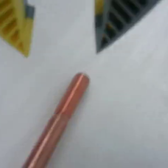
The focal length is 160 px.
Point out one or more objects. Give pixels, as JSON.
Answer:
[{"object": "long copper-coloured metal bolt", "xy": [58, 120]}]

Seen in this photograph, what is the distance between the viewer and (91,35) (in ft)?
0.589

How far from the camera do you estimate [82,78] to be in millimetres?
180

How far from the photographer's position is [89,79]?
0.610 feet

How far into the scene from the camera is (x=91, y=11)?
174 millimetres
